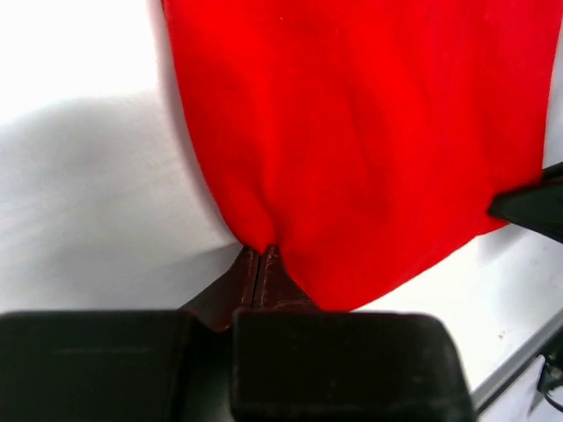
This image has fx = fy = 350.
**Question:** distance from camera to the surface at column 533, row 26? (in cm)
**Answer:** 19.3 centimetres

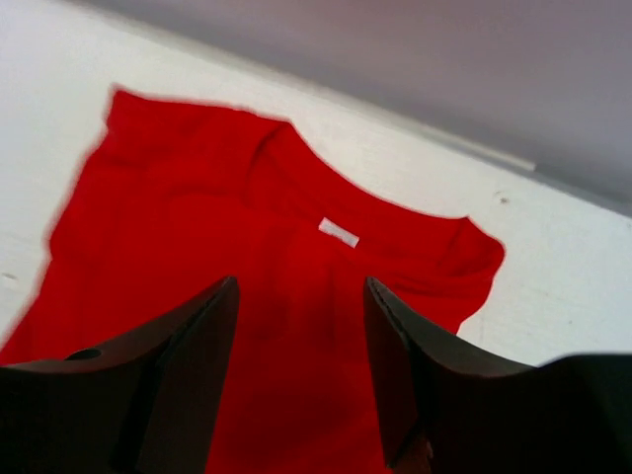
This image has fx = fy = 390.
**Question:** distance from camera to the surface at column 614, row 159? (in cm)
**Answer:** 24.2 centimetres

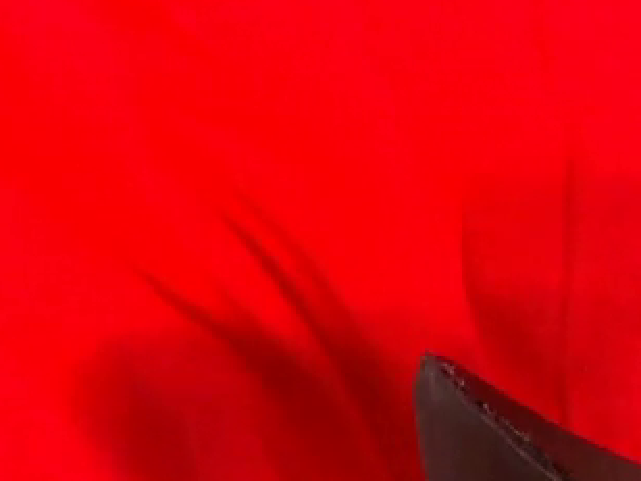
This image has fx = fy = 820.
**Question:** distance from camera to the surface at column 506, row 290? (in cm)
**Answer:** 17.6 centimetres

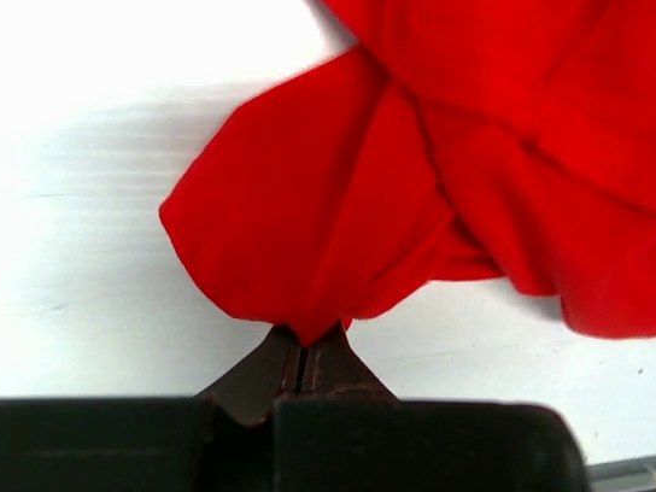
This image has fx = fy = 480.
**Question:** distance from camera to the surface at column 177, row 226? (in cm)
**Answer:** 16.4 centimetres

